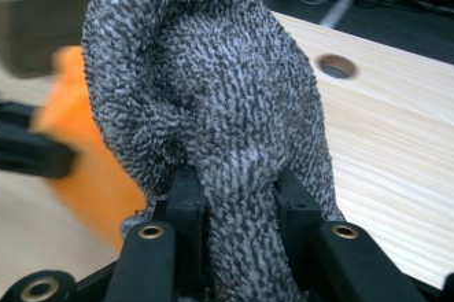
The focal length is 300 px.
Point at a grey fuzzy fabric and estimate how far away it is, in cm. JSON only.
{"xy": [205, 96], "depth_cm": 8.1}
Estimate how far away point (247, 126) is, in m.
0.080
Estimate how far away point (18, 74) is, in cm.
32.1
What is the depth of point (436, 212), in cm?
24.8
